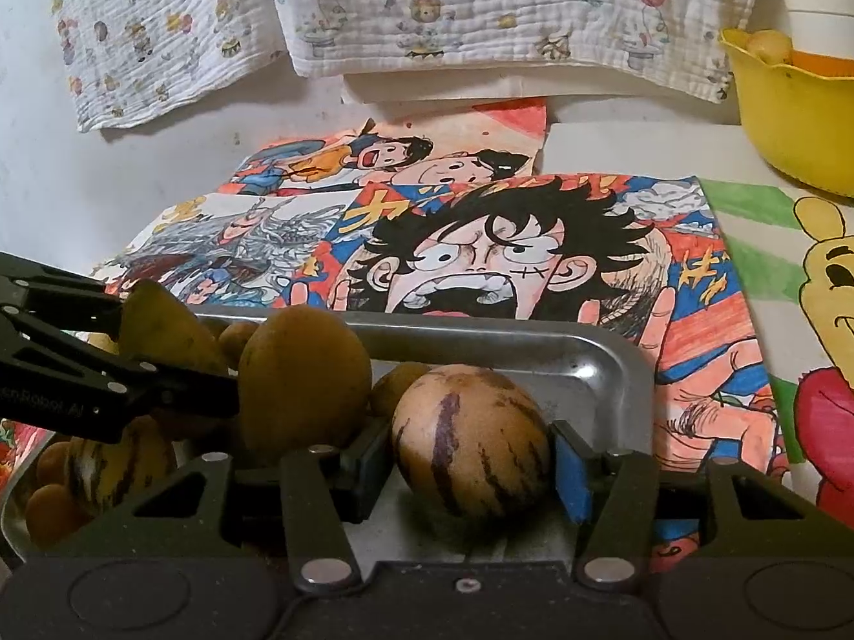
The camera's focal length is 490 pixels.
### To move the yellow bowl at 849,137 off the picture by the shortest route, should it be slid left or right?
right

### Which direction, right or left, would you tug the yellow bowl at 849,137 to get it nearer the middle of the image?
left

